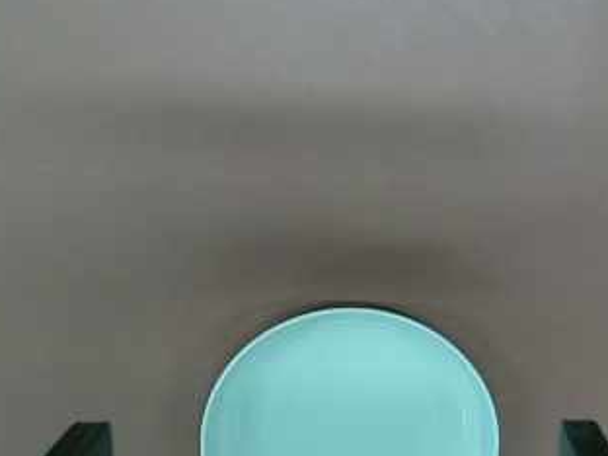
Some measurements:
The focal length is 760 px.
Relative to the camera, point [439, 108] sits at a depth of 19 inches.
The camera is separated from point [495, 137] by 19 inches.
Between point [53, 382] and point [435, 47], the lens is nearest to point [435, 47].
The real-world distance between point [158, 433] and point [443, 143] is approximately 11 inches.
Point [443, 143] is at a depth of 19 inches.
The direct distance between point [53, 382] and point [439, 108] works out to 13 inches.
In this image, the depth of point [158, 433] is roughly 22 inches.
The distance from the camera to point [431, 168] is 19 inches.
